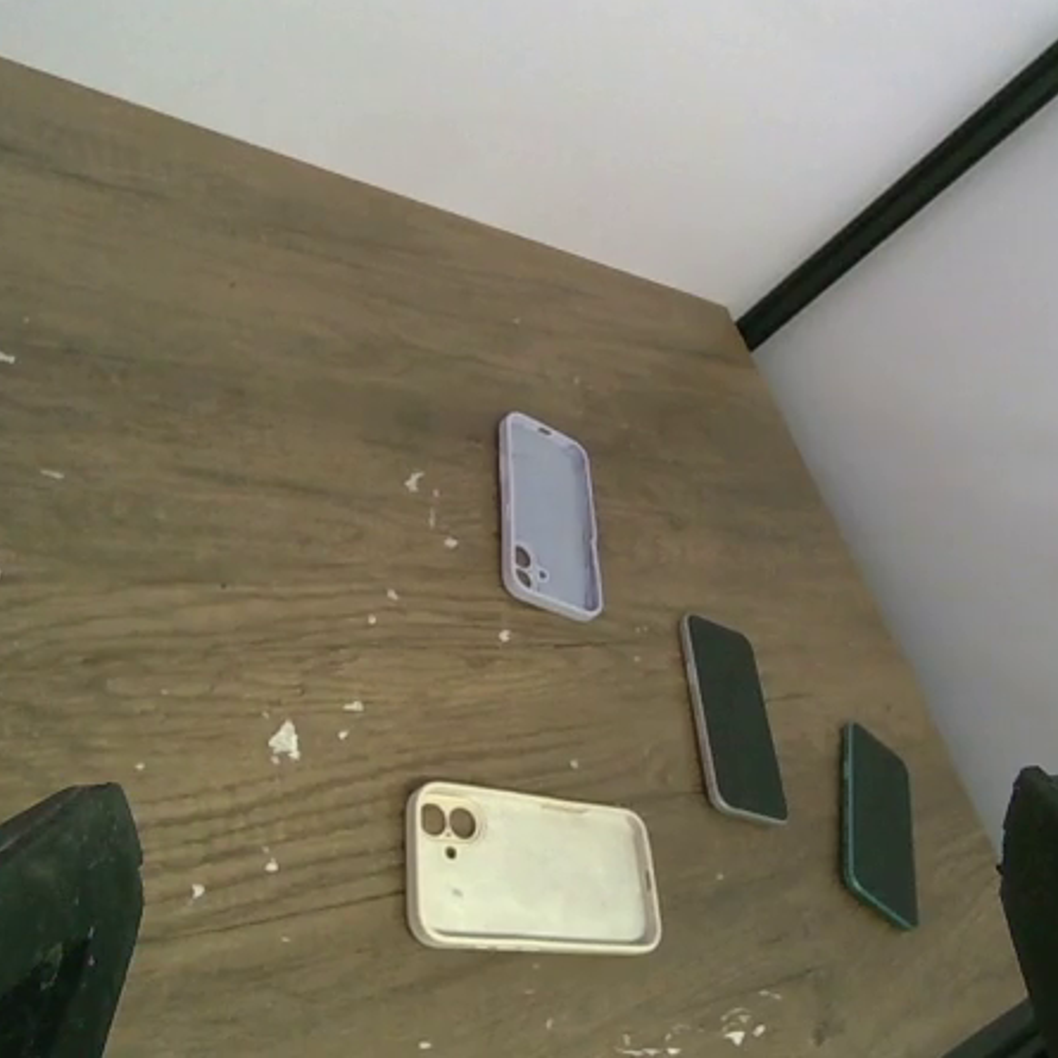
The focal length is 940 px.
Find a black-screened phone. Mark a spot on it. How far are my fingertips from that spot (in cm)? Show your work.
Where the fingertips would meet: pixel (569, 835), depth ≈ 9.5 cm
Black-screened phone: pixel (738, 719), depth ≈ 64.9 cm
Forward = object depth − fingertip depth = 64.9 − 9.5 = 55.4 cm
Right of the fingertips ≈ 12.1 cm
Down from the fingertips ≈ 12.1 cm
Straight-line distance = √(forward² + right² + down²) = √(55.4² + 12.1² + 12.1²) = 58.0 cm
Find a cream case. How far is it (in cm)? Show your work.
Location: (533, 871)
Edge pixels: (529, 952), (535, 795)
Size in pixels = √((535 − 529)² + (952 − 795)²) = 157 px
Physical size ≈ 7.9 cm
Distance from the camera = focal length × physical size ÷ size in pixels = 940 × 7.9 ÷ 157 = 47.3 cm
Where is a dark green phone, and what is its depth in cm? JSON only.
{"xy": [880, 821], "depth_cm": 68.6}
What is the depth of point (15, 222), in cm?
50.4
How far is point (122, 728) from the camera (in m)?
0.396
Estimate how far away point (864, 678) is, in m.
0.800
